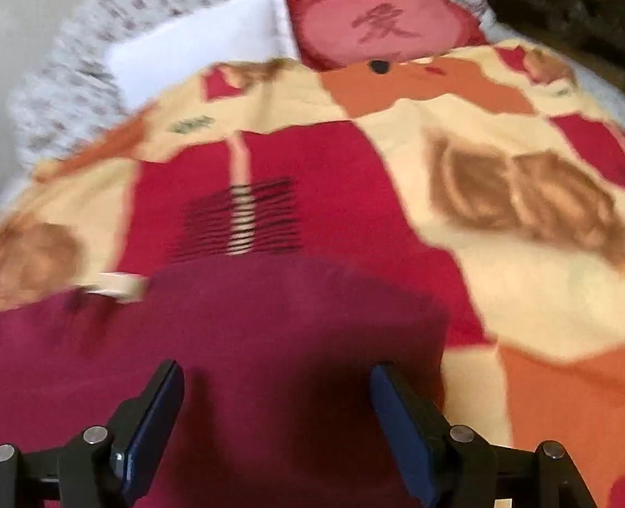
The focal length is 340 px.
Hey, which is nearer the camera, point (x=456, y=258) or point (x=69, y=214)? Tell me briefly.
Looks like point (x=456, y=258).
Which is closer: point (x=366, y=27), point (x=293, y=444)? Tell me briefly.
Point (x=293, y=444), it seems.
Give the depth of point (x=530, y=189) relative to the camera. (Unit: m) Tell me briefly.
Close to 0.251 m.
Where along the depth axis is point (x=252, y=187), counting from the camera in m? Tell me briefly.
0.299 m from the camera.
How far is point (x=366, y=27) located from point (x=530, y=189) in m? Tell me briefly.
Straight line: 0.499 m.
Distance between point (x=69, y=214) and point (x=293, y=444) please
(Unit: m) Tell me briefly.
Roughly 0.346 m in a straight line.
What's the camera depth reading for point (x=352, y=491) in m? Tell me briefly.
0.099 m, roughly.
